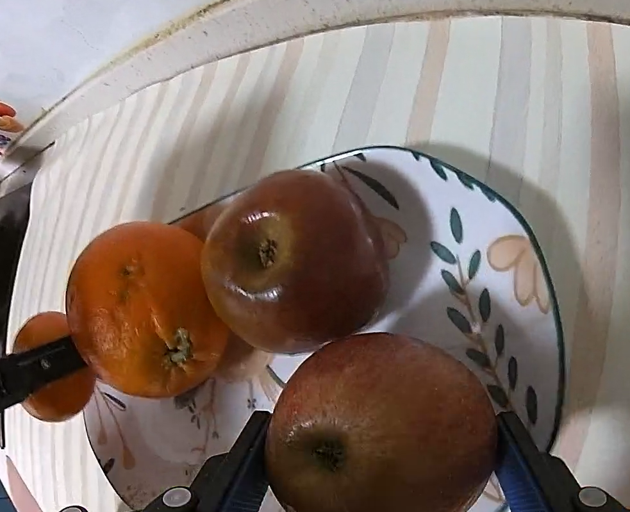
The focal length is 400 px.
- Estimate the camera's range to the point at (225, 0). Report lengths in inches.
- It's roughly 9.0 inches from the lens.
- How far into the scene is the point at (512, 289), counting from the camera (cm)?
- Depth: 11.7 centimeters.
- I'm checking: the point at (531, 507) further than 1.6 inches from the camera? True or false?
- True.
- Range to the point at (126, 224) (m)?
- It's about 0.162 meters away.
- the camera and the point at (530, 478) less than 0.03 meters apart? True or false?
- False.
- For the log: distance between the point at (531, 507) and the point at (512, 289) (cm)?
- It comes to 7.2 centimeters.
